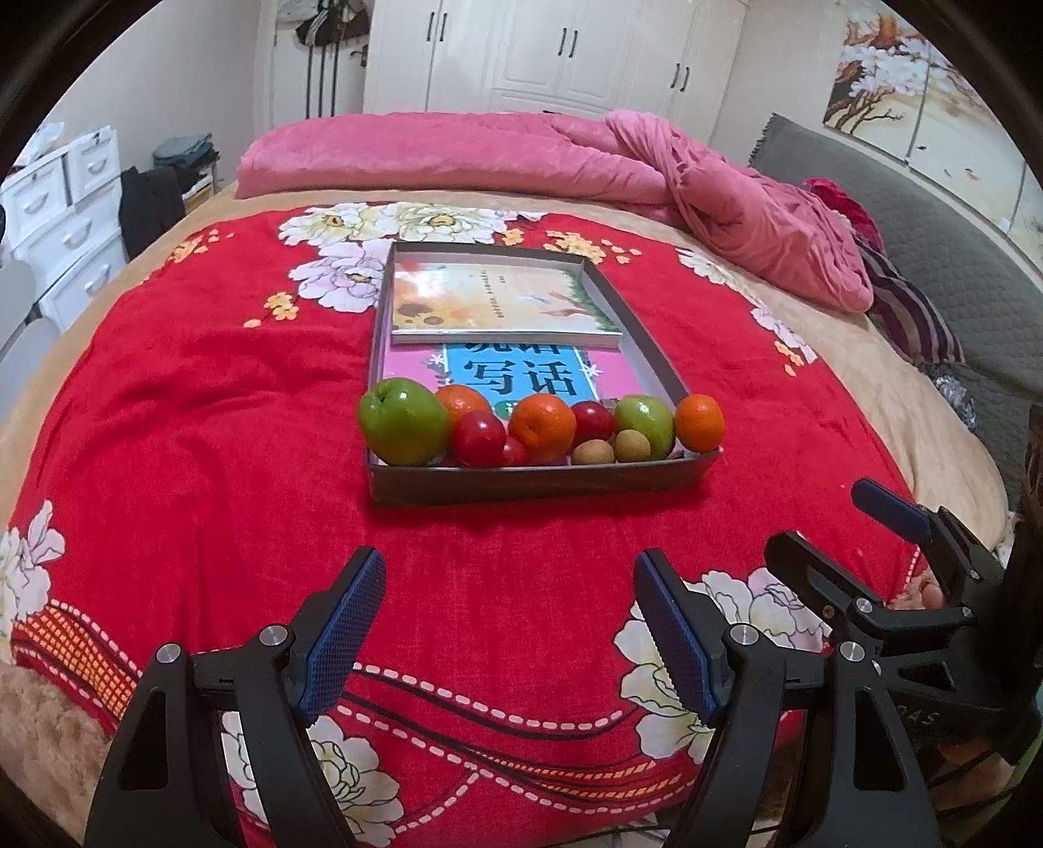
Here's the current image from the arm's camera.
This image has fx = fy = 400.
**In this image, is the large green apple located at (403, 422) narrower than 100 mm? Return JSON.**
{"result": true}

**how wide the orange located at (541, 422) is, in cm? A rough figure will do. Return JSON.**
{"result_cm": 3}

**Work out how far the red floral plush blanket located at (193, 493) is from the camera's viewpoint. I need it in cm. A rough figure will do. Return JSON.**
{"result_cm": 19}

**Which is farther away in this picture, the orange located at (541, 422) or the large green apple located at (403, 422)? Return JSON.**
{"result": "orange"}

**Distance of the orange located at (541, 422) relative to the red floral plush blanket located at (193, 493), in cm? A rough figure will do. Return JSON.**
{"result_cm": 22}

